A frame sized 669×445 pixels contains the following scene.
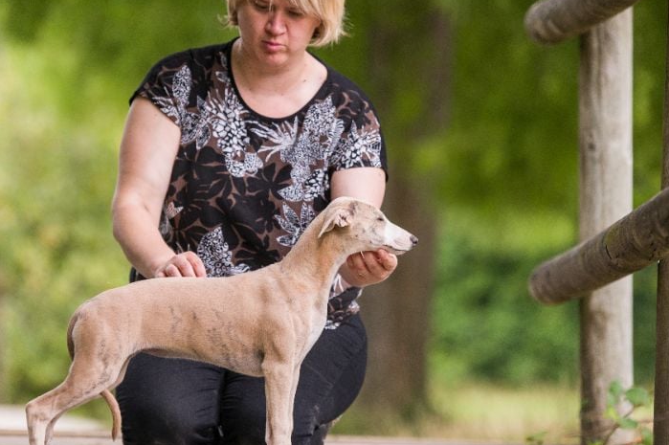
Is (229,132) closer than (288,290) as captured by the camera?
No

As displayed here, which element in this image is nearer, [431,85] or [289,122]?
[289,122]

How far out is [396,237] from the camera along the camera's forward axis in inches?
259

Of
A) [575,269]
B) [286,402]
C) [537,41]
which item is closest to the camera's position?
[286,402]

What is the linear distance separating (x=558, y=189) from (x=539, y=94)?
2.30 metres

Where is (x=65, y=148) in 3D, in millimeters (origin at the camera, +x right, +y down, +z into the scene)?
(-3532, -968, 30847)

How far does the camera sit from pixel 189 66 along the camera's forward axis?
8.08m

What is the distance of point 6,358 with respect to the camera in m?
29.5

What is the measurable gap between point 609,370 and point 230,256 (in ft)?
5.04

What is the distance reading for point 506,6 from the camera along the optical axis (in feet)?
51.8

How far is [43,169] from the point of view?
31.0 meters

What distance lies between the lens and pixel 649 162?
16.3 m

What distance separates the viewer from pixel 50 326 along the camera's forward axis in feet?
97.0

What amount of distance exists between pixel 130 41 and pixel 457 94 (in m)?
3.10

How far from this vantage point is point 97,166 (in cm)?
3022

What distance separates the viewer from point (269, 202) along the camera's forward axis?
7.79 meters

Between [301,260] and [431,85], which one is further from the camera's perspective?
[431,85]

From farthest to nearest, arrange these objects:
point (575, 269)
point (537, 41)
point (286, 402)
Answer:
point (537, 41), point (575, 269), point (286, 402)

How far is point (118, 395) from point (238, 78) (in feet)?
3.79

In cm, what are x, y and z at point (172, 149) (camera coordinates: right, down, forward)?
(-54, -24, 787)

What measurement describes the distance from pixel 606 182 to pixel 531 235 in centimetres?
1435

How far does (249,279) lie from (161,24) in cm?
1318

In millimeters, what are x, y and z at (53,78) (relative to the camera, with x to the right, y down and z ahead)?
(-2775, -1416, 23155)
